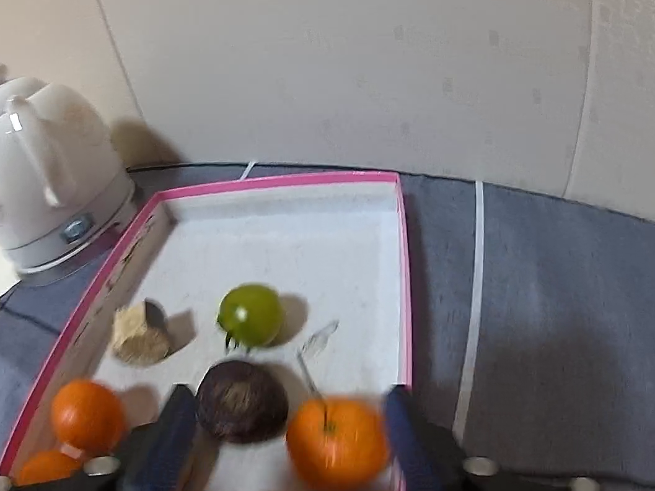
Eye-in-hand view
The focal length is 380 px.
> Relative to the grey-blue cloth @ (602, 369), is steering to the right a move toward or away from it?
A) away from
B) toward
B)
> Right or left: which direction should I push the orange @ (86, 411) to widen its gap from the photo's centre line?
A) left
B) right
A)
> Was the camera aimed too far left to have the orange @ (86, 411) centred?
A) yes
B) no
B)
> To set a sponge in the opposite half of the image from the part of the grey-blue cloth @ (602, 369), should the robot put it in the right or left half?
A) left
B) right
A)
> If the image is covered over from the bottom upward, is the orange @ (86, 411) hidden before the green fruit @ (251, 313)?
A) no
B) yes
B)
